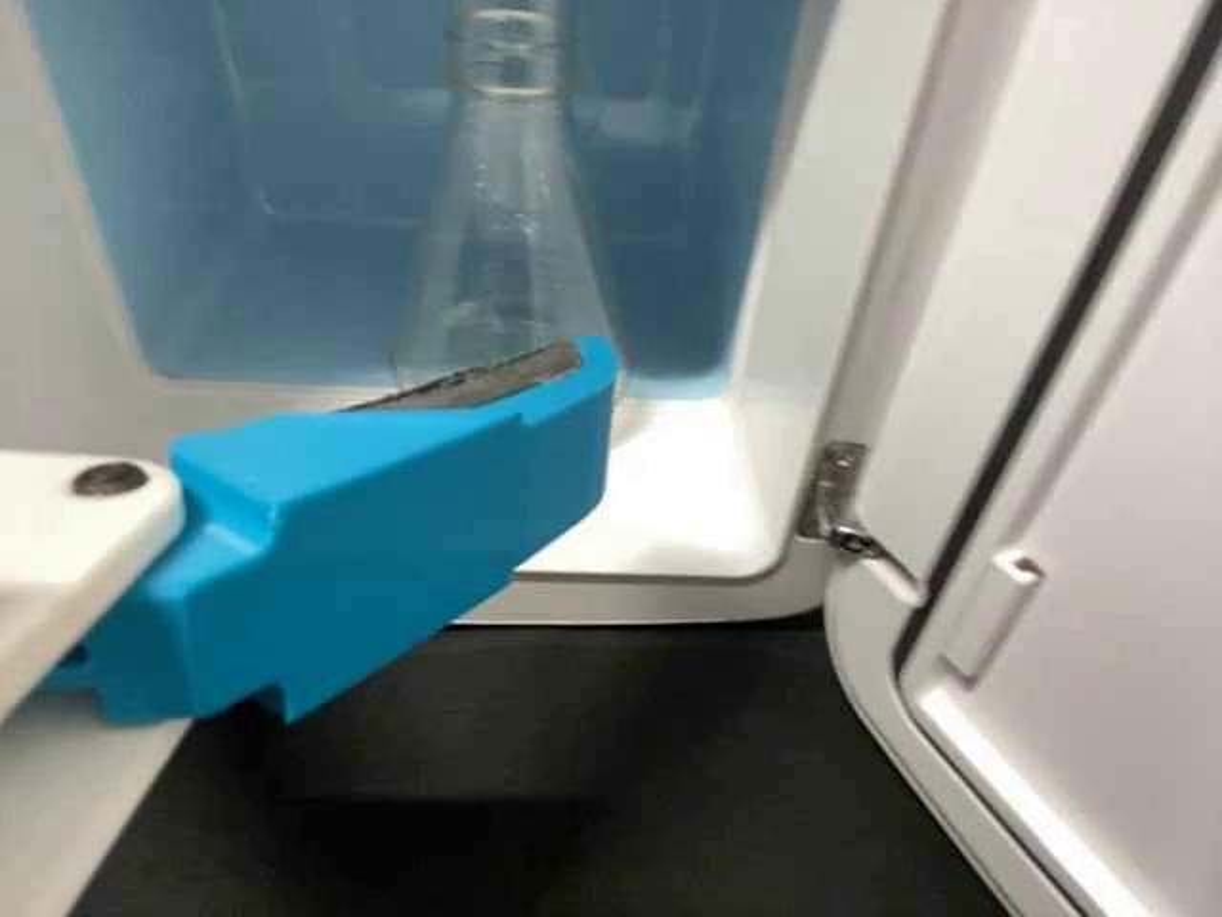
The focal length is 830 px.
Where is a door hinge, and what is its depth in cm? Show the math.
Position in the image: (829, 520)
Edges: (825, 445), (842, 554)
Apparent size = √((842 − 825)² + (554 − 445)²) = 110 px
Physical size ≈ 2.8 cm
Depth = focal length × physical size / apparent size = 830 × 2.8 / 110 = 21.1 cm
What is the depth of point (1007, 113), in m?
0.151
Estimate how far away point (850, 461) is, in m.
0.213
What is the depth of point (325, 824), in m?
0.209
